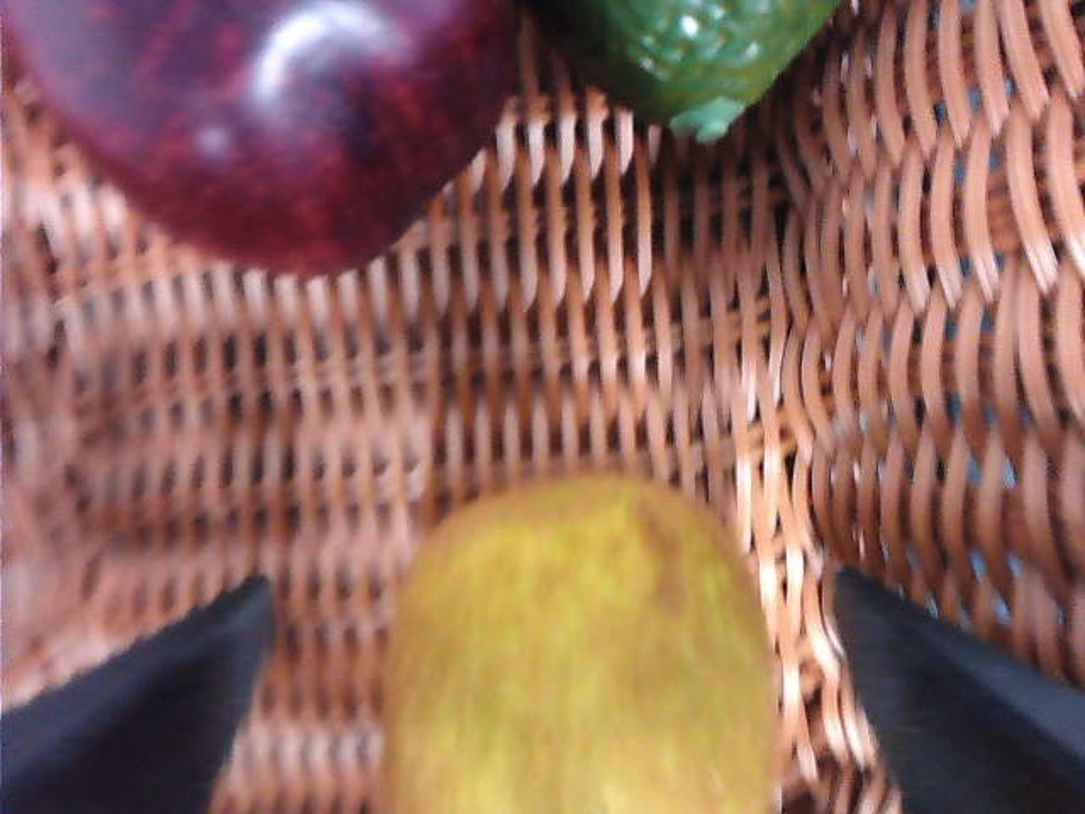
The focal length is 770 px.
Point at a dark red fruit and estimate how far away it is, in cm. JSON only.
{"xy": [256, 121], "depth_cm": 8.6}
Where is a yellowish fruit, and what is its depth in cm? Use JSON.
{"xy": [577, 652], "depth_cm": 9.5}
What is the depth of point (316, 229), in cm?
9.9
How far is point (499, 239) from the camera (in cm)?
14.0
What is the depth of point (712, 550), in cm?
10.8
